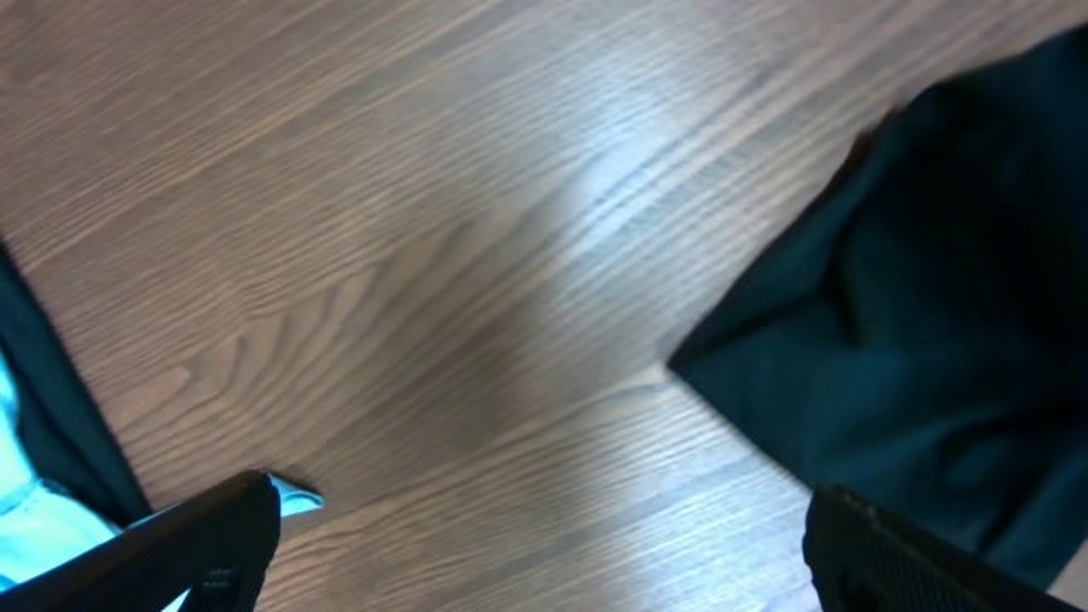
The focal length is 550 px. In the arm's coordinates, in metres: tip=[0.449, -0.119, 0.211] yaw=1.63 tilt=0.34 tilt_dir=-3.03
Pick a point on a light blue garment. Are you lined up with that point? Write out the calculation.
Light blue garment: pixel (51, 529)
Where the gripper would land: (551, 320)
Error right in the image ≈ -0.279 m
Error up in the image ≈ -0.118 m
Image right, in the arm's axes = (cos(yaw), sin(yaw)) = (cos(1.63), sin(1.63)) = (-0.059, 0.998)
Image up, in the arm's axes = (-sin(yaw), cos(yaw)) = (-0.998, -0.059)
Move = error right × image right + error up × image up = -0.279 × (-0.059, 0.998) + (-0.118) × (-0.998, -0.059) = (0.134, -0.271) m
Target = tip + move = (0.449, -0.119) + (0.134, -0.271) = (0.583, -0.390) m
Distance to move = √(0.134² + (-0.271)²) = 0.302 m
Lined up (within 0.02 m)? 0.302 ≥ 0.02, so no
